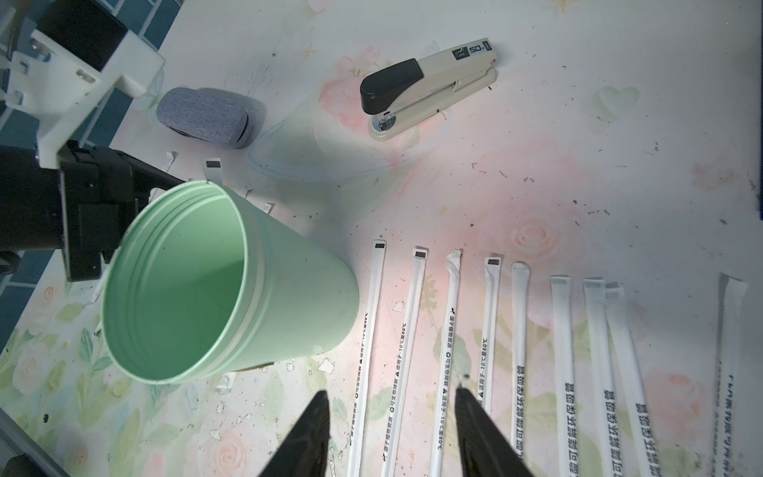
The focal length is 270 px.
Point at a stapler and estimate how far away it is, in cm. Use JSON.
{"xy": [414, 88], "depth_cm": 28.0}
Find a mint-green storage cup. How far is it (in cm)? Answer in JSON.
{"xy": [184, 322], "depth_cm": 20.4}
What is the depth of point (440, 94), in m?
0.302
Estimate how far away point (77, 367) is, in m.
0.360
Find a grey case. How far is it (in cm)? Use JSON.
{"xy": [208, 118], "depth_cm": 36.5}
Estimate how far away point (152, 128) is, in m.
0.445
